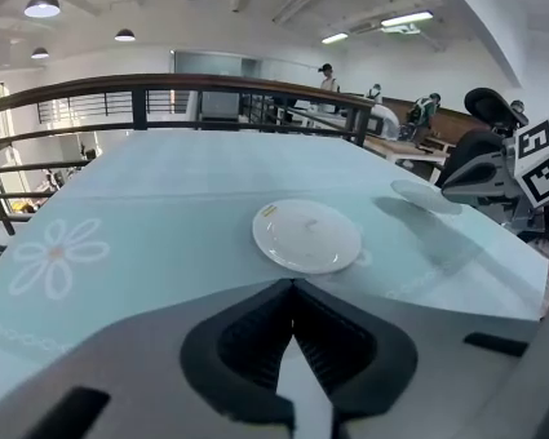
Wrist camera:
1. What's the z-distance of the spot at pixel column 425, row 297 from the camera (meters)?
Roughly 0.200 m from the viewpoint.
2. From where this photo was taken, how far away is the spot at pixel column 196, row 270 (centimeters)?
It's roughly 21.5 cm from the lens.
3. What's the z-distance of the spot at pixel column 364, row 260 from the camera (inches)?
Roughly 9.9 in.
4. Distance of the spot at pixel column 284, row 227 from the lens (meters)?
I'd say 0.278 m.
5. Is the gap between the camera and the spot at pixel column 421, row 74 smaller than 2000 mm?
no
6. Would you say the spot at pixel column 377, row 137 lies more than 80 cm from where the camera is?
yes
